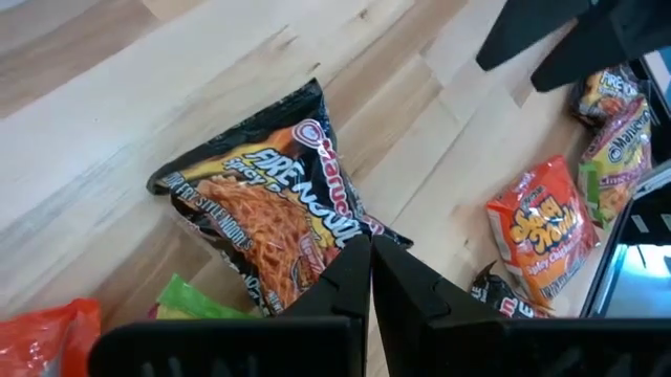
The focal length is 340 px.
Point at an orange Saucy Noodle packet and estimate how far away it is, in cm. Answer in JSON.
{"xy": [546, 237], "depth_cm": 33.1}
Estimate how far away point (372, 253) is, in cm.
9.1
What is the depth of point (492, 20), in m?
0.387
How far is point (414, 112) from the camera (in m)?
0.316
